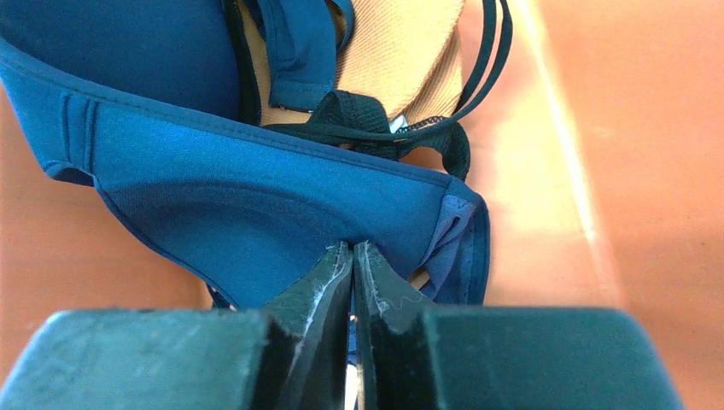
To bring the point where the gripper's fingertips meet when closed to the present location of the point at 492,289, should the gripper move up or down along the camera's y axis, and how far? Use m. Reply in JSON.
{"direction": "down", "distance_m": 0.026}

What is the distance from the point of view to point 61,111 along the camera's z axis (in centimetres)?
9.9

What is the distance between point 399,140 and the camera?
168mm

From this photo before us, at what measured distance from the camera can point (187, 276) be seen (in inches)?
8.36

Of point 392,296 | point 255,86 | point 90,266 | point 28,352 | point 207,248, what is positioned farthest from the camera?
point 255,86

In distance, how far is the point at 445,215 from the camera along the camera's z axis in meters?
0.14

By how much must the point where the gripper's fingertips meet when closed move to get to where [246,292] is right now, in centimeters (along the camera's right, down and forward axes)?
(-4.6, 2.0, 1.2)

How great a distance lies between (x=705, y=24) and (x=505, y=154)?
0.09 metres

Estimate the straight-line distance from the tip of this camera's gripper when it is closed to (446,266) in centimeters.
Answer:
4.9

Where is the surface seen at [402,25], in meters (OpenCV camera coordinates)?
(0.019, -0.080, 0.164)

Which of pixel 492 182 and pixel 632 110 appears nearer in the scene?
pixel 632 110

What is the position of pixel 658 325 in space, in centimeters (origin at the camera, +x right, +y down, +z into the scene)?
(12.7, 5.1, 15.5)

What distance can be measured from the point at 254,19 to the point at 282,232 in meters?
0.13

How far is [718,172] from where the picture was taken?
120mm

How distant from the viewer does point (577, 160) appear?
188mm

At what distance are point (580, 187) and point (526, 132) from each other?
39 mm

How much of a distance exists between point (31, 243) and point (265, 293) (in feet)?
0.31

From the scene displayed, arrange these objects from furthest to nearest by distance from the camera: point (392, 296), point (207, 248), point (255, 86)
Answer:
point (255, 86)
point (207, 248)
point (392, 296)

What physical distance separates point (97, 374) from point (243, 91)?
18.3cm

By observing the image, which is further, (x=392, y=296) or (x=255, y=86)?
(x=255, y=86)

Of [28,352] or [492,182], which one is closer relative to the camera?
[28,352]

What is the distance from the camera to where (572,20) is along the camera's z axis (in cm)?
17.7

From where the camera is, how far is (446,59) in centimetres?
16.4

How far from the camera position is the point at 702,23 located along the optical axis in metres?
0.12

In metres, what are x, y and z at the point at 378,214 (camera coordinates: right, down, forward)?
(0.007, 0.004, 0.133)

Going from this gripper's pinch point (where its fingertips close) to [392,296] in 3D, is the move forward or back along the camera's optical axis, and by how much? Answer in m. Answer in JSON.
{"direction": "back", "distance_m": 0.062}
